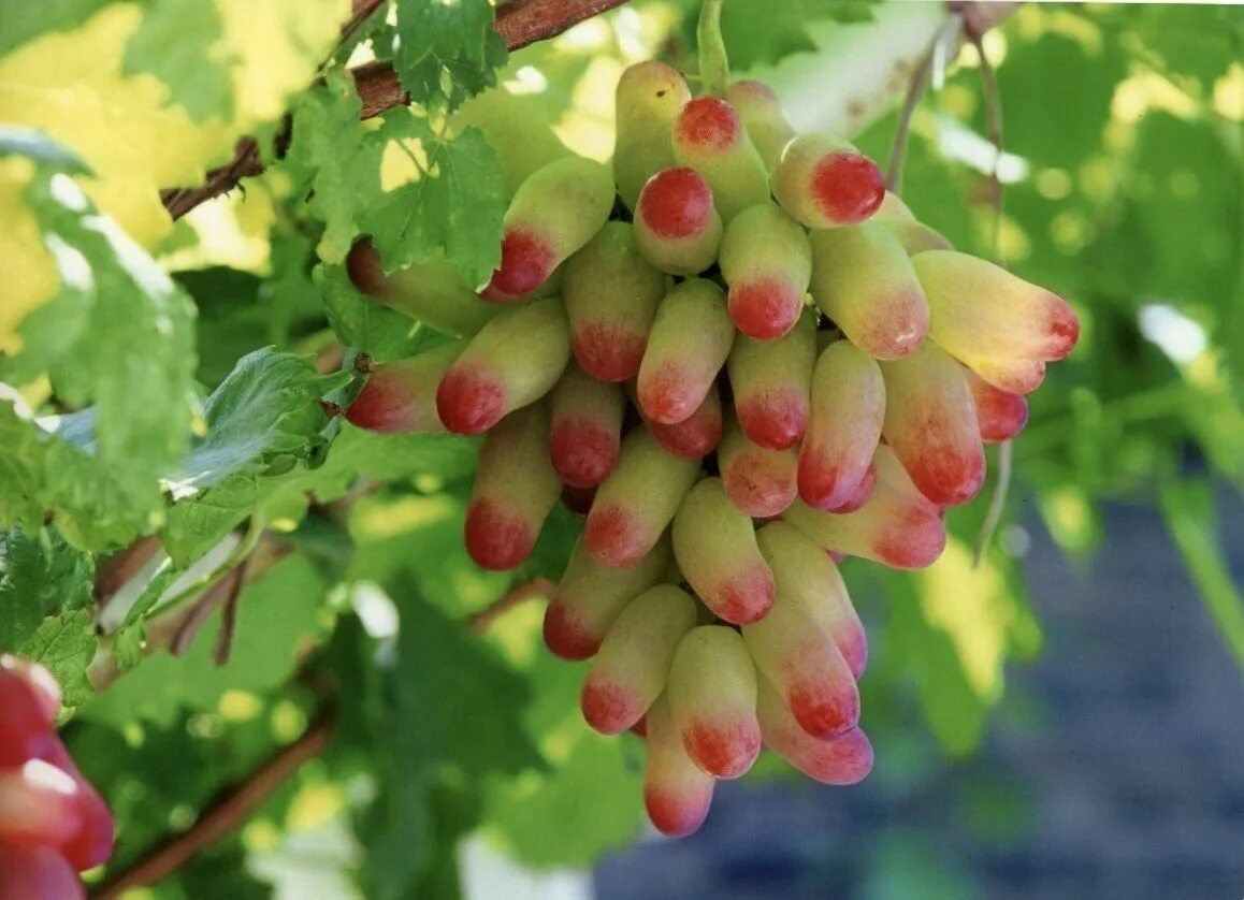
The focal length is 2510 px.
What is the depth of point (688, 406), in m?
0.54
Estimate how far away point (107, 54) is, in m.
0.55
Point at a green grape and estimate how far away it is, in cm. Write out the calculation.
Pixel: (841, 426)
Opposite edges: (826, 511), (853, 345)
Span in the image = √((853 - 826)² + (511 - 345)²) = 168 px
Actual span ≈ 3.6 cm
Depth = focal length · actual span / span in the image = 2510 · 3.6 / 168 = 53.8 cm
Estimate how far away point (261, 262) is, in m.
0.69
